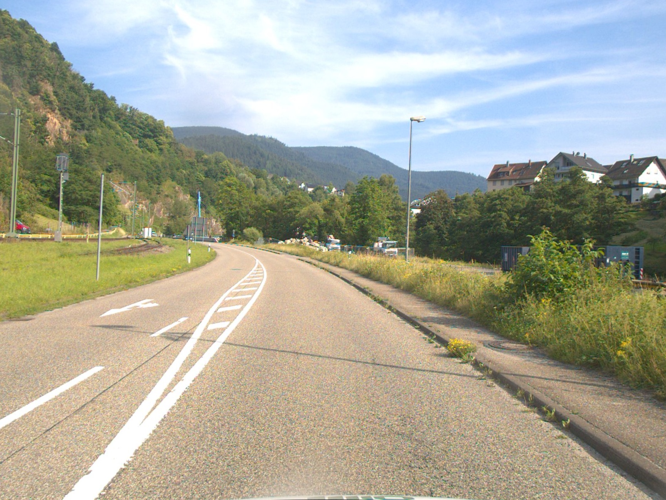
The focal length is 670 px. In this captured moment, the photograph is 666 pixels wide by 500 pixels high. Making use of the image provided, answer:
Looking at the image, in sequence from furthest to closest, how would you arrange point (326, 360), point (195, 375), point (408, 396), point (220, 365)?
point (326, 360) → point (220, 365) → point (195, 375) → point (408, 396)

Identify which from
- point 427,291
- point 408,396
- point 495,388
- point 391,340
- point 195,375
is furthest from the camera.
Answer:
point 427,291

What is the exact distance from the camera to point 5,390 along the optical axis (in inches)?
280

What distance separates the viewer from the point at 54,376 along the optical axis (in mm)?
7910

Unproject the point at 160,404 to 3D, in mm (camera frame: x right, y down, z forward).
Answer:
(-1691, 1440, 6566)

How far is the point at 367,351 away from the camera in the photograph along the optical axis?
33.1ft

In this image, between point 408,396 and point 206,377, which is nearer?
point 408,396

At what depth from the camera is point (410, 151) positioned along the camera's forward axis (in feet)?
118

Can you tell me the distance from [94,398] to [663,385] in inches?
226

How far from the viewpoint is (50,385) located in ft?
24.1

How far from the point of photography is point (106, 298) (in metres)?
19.6

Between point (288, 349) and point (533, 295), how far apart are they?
4.88m

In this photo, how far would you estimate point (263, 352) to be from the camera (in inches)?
387

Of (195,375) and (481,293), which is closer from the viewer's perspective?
(195,375)

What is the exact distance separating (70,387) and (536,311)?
762cm

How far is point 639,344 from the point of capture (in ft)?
26.4

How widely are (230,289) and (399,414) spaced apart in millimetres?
18255

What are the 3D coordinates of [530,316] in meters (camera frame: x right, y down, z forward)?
(3.39, 1.08, 11.55)

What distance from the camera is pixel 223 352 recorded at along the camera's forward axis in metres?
9.68

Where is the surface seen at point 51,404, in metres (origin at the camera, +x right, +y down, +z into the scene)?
(-2.72, 1.42, 6.47)

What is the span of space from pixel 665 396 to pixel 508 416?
5.74 ft

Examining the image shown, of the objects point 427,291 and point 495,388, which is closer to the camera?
point 495,388

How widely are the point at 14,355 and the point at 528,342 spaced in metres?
7.71
